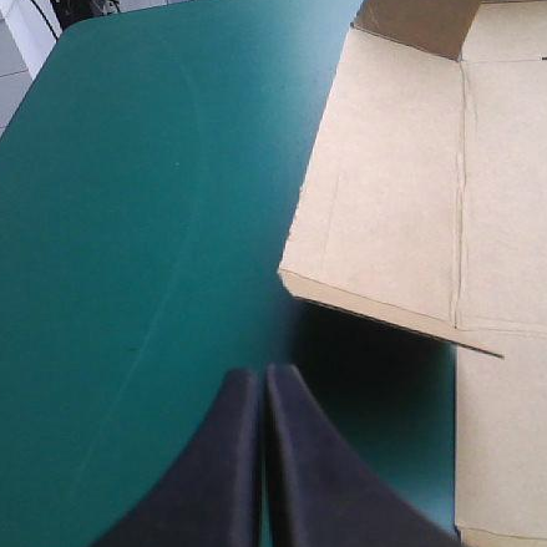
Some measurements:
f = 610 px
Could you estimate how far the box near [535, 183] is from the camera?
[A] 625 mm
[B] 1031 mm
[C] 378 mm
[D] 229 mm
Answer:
C
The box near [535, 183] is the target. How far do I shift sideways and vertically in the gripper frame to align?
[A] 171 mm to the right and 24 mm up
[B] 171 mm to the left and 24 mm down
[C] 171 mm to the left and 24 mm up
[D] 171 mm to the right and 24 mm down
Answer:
D
